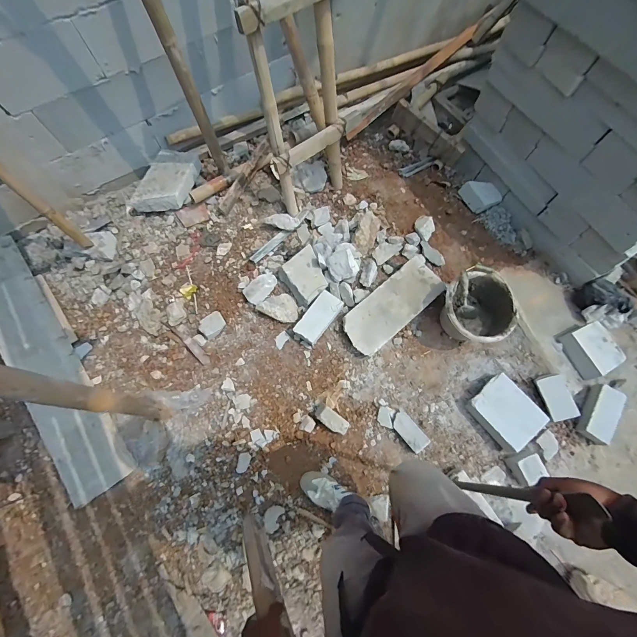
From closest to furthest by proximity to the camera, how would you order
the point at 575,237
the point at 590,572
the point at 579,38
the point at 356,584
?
the point at 356,584, the point at 590,572, the point at 579,38, the point at 575,237

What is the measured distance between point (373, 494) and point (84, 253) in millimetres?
1660

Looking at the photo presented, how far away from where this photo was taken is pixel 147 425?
50.36 inches

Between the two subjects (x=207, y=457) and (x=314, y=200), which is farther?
(x=314, y=200)

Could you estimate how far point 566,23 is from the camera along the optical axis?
3.853 feet

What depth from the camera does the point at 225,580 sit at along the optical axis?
3.666 feet

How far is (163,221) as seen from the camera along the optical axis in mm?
1557

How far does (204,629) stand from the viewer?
1.044 metres

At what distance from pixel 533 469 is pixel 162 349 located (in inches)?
61.90

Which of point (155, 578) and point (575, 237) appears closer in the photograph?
point (155, 578)

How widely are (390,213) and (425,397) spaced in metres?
0.910

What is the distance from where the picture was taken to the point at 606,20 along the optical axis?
1070mm

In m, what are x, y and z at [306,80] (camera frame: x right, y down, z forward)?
(-0.052, -1.066, 1.404)

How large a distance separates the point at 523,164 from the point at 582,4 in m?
0.566

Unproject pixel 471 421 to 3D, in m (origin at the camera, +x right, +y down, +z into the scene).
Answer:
(0.621, 0.420, 1.275)

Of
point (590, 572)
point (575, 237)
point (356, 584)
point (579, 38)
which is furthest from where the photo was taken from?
point (575, 237)

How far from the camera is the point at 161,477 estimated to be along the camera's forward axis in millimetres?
1246

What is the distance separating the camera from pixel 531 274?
4.985 ft

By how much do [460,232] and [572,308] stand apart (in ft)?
2.068

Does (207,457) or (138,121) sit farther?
(138,121)

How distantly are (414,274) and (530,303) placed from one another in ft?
1.986

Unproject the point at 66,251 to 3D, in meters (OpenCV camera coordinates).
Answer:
(-1.197, -0.318, 1.488)

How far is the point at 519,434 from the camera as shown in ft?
4.086
